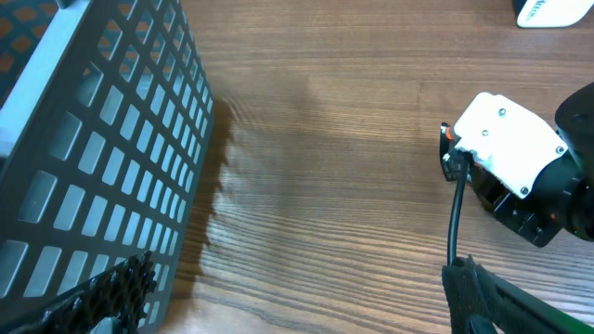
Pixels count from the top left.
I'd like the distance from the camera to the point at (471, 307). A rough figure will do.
8 cm

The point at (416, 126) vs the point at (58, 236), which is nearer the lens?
The point at (58, 236)

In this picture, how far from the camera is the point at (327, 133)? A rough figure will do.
42 cm

